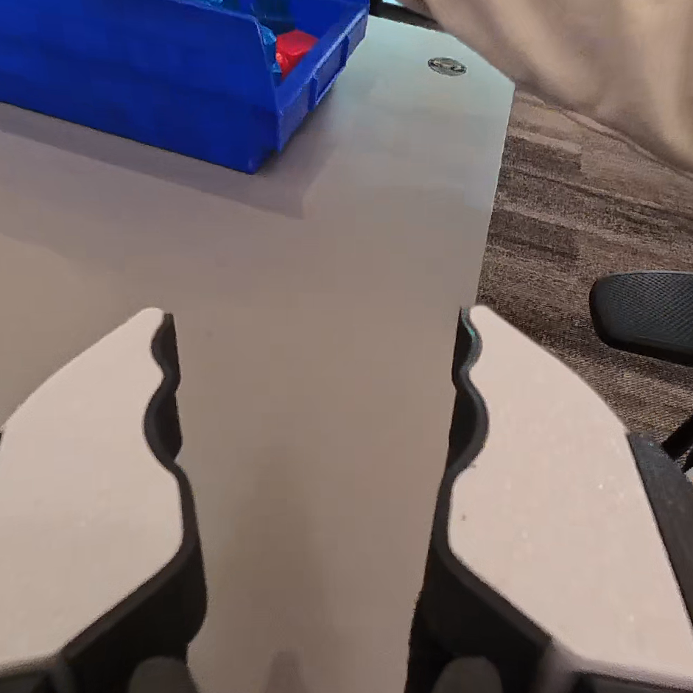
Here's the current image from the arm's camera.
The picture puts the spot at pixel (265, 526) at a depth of 23.3 centimetres.
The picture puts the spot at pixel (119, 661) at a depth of 6.4 centimetres.
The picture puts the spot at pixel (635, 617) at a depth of 6.5 centimetres.
